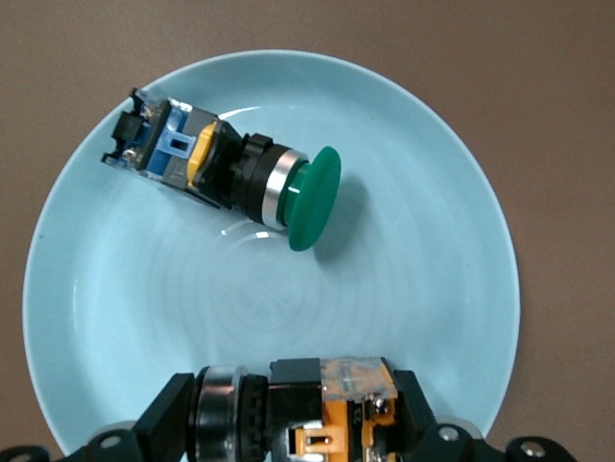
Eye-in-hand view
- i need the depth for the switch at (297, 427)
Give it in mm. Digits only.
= 125
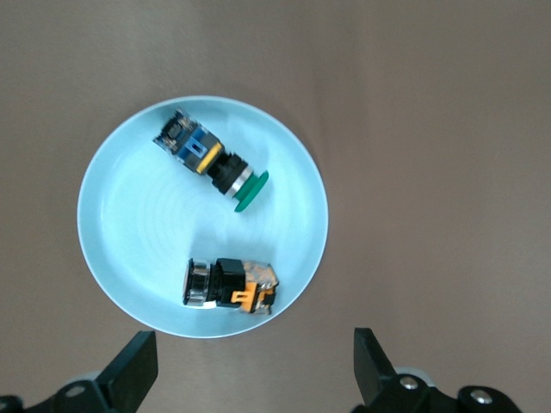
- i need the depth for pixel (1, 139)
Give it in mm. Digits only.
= 241
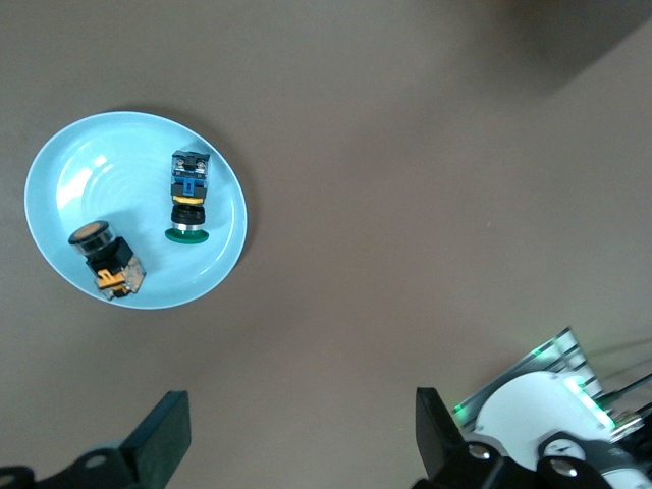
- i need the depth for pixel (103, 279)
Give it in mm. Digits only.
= 351
